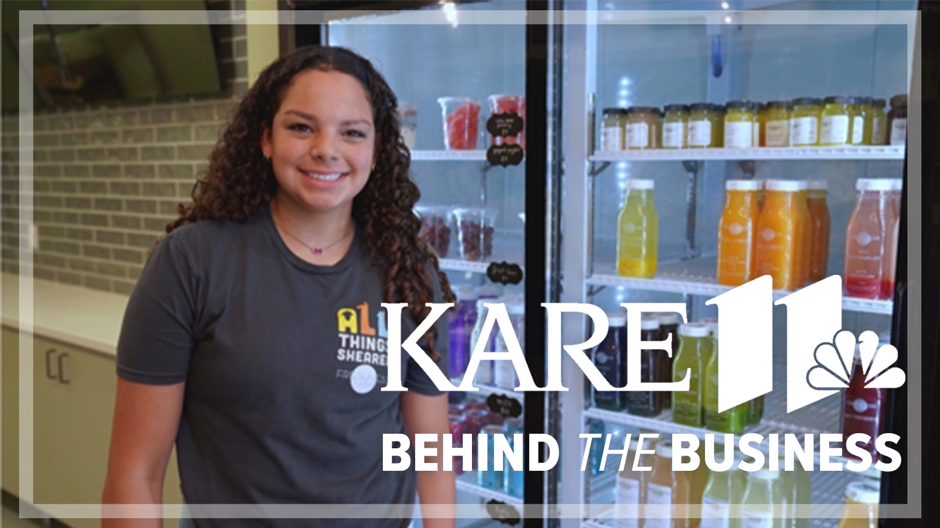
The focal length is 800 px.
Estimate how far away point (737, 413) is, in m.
2.11
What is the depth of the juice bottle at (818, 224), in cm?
208.4
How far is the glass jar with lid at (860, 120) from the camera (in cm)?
190.7
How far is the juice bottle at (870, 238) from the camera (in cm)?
189.8
